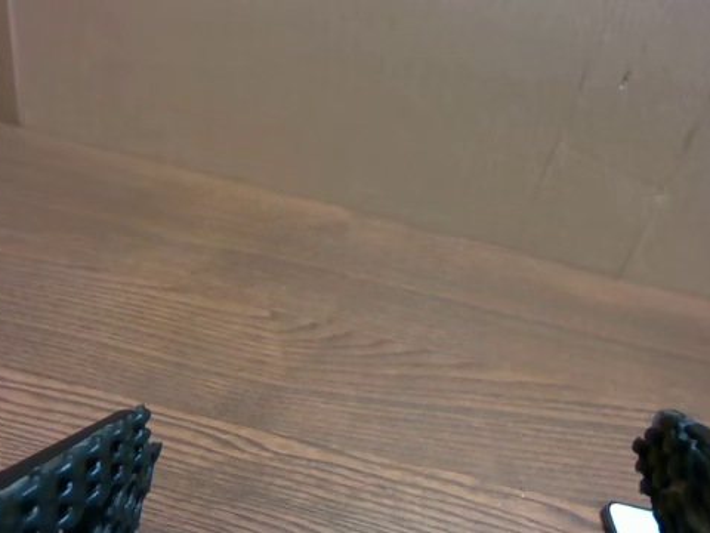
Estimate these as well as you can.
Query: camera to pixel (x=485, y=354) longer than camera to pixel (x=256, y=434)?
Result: Yes
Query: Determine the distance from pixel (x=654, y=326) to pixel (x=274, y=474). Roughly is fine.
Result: 45 centimeters
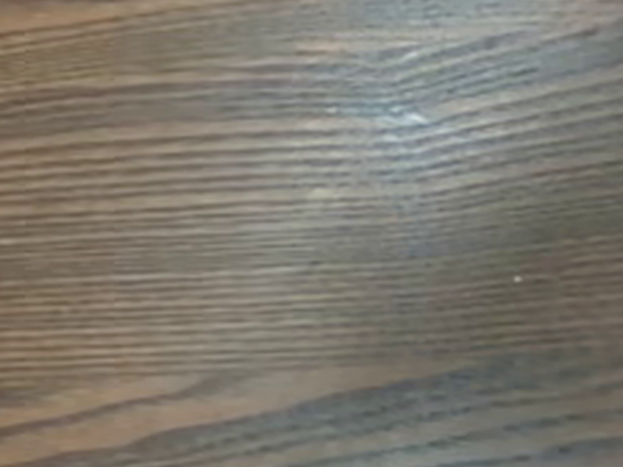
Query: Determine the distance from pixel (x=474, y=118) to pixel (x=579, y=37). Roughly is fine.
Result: 4 centimeters
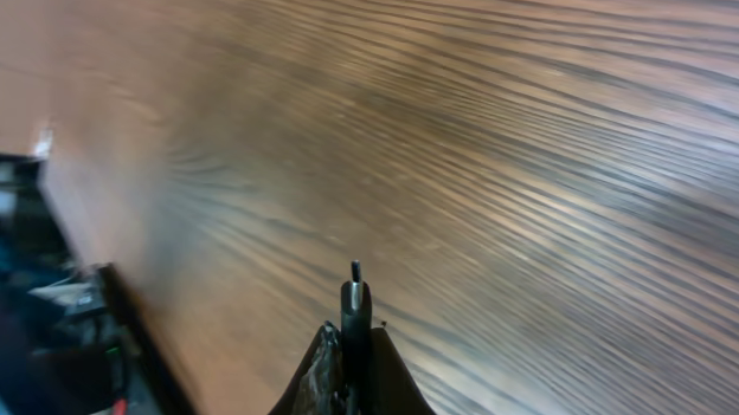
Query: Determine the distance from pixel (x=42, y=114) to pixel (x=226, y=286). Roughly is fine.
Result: 66 centimeters
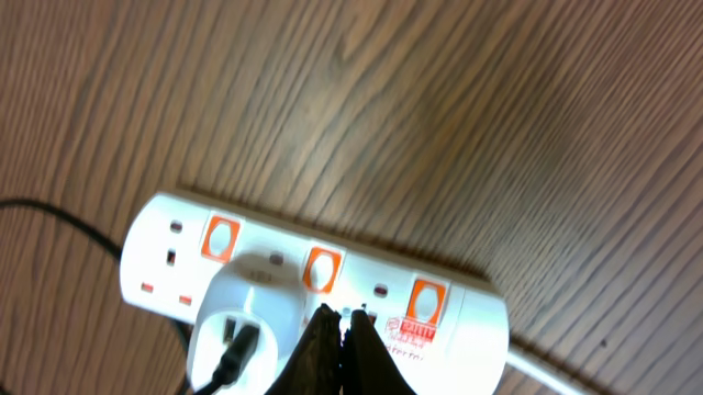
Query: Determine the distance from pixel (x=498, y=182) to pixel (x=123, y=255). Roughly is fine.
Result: 20 centimeters
